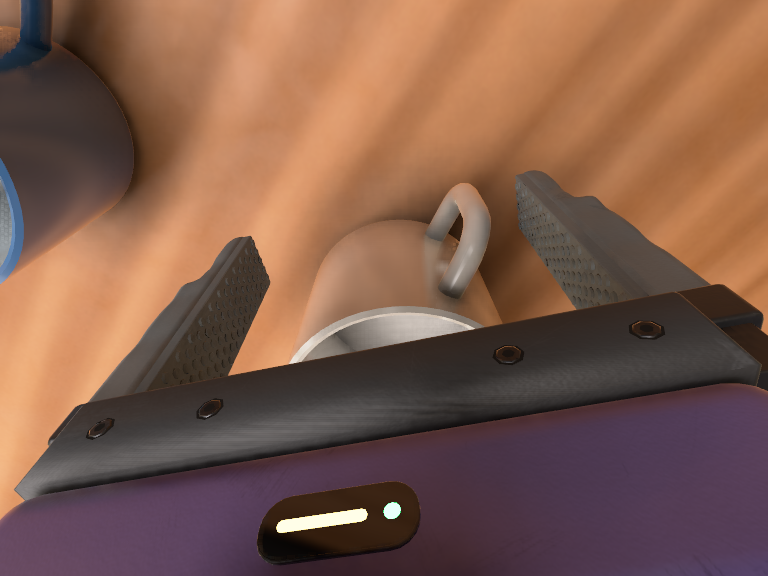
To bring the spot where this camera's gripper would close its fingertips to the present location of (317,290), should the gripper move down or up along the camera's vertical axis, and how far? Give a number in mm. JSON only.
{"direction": "down", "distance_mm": 25}

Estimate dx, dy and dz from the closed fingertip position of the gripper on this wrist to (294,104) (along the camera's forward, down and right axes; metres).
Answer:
(0.040, -0.071, -0.046)

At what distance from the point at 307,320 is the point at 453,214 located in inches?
3.54

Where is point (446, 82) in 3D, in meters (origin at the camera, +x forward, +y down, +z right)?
(0.219, -0.103, 0.031)

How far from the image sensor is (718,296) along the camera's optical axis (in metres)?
0.08

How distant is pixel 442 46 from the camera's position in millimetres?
211

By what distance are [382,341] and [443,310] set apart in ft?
0.42

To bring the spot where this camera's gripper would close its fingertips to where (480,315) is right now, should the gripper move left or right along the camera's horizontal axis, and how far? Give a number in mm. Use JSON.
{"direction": "right", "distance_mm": 39}

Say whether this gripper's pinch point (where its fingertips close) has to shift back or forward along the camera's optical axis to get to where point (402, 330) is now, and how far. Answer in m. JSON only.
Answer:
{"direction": "forward", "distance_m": 0.103}

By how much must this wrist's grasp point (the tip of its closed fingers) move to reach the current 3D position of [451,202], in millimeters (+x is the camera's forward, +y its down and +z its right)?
(29, -18, 33)

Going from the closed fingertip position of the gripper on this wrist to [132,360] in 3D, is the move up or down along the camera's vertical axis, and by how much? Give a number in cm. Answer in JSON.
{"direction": "down", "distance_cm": 4.3}

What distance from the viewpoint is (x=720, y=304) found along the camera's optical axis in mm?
80

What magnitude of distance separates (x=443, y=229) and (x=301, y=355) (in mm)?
100

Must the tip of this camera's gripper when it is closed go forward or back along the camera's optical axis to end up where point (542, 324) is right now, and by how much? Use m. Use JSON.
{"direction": "back", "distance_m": 0.112}

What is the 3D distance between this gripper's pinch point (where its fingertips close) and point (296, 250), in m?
0.10

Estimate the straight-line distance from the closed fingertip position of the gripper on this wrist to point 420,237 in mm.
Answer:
49

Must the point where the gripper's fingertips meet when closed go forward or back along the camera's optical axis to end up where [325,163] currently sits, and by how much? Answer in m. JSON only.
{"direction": "forward", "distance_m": 0.055}

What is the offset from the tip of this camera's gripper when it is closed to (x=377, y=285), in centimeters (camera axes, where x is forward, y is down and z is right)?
(-0.1, 2.3, -0.3)

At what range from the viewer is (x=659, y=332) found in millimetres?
64

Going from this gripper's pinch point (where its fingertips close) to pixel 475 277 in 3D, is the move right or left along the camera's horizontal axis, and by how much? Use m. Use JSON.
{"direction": "right", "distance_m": 0.046}
